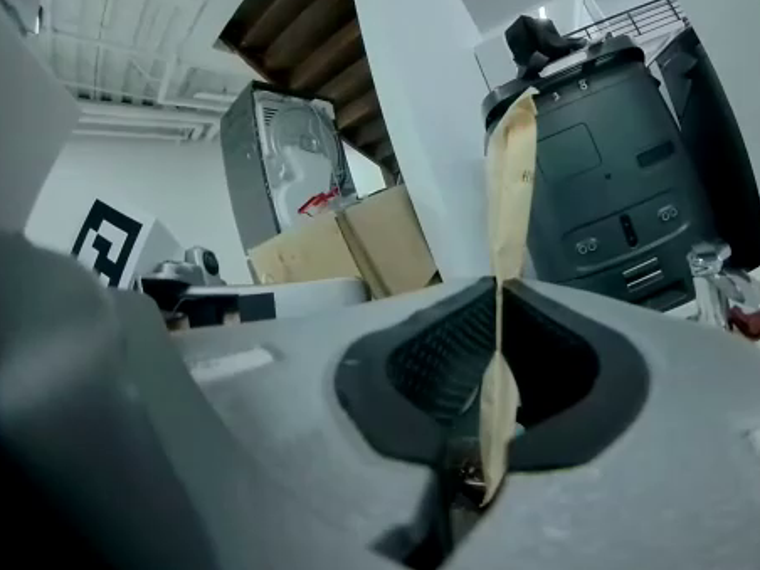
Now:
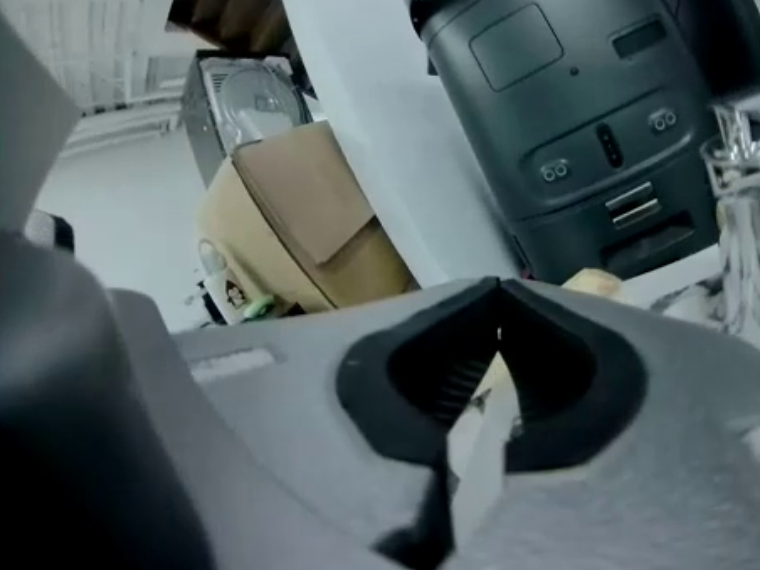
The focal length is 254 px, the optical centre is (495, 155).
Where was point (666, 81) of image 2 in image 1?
[672, 185]
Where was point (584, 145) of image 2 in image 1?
[610, 229]
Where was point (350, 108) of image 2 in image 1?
[433, 184]
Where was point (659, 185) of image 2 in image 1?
[663, 260]
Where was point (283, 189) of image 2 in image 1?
[379, 246]
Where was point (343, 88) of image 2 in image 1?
[428, 167]
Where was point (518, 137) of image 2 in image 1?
[562, 220]
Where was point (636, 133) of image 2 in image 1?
[648, 222]
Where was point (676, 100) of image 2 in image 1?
[678, 199]
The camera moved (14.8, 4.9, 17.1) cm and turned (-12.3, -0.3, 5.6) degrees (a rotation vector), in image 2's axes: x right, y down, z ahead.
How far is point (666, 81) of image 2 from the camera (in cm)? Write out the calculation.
In image 1: (672, 185)
Lens distortion: too large to triangulate
Depth by eye ≈ 42.8 cm
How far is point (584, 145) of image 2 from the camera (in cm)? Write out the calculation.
In image 1: (610, 229)
Lens distortion: too large to triangulate
Depth by eye ≈ 48.3 cm
